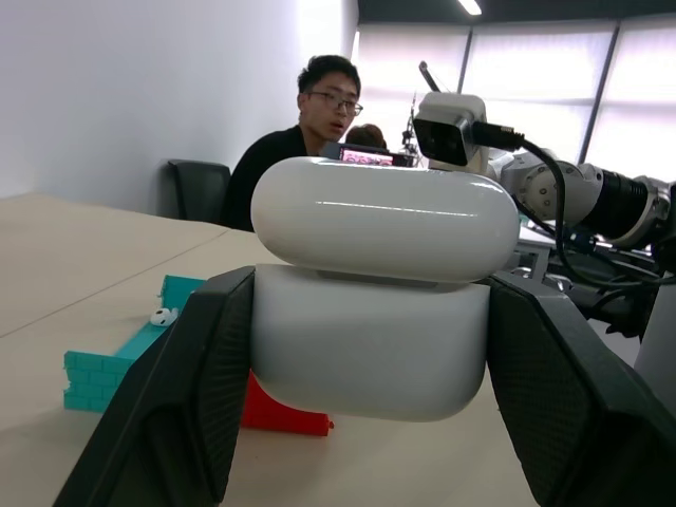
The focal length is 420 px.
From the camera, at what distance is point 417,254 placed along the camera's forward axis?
80mm

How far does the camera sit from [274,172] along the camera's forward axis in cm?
8.7

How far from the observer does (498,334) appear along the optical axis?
0.087 meters

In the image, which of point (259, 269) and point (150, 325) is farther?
point (150, 325)

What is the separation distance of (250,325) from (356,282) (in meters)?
0.025

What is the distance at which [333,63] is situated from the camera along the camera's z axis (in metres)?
1.088

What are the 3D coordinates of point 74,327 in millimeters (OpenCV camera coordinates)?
(-225, 62, 351)

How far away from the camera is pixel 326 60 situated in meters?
1.092

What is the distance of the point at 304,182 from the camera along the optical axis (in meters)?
0.084

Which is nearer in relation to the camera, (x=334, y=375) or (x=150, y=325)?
(x=334, y=375)

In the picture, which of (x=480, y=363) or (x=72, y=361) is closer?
(x=480, y=363)

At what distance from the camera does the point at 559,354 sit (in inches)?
2.51

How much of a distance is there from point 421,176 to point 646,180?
1.305 feet

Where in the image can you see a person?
[318,117]

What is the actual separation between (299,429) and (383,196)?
8.59 inches

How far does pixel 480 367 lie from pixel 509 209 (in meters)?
0.033

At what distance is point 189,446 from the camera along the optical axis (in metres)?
0.062

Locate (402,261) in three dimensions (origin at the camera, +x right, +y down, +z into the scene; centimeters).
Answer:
(1.3, 0.1, 8.1)
